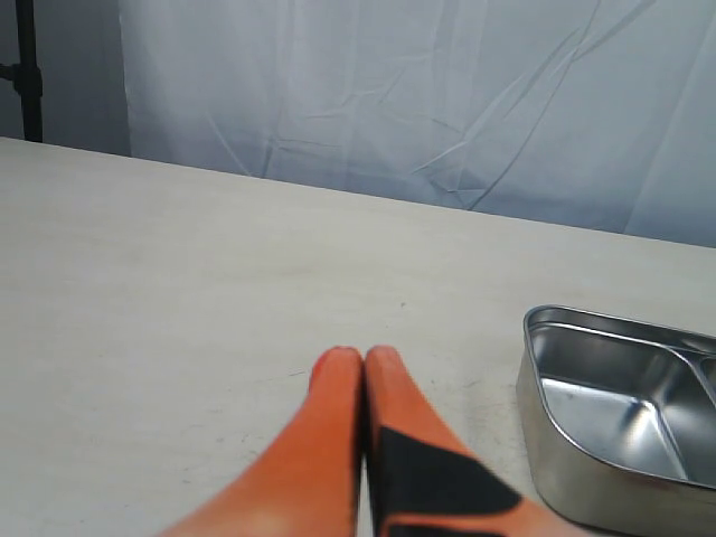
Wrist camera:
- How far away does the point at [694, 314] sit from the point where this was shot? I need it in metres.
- roughly 0.570 metres
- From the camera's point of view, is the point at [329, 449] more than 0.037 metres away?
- yes
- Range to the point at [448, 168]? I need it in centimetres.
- roughly 74.9 centimetres
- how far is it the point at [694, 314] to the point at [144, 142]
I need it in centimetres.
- roughly 69.6 centimetres
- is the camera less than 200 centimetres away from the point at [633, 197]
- yes
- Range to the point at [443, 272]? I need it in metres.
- roughly 0.558 metres
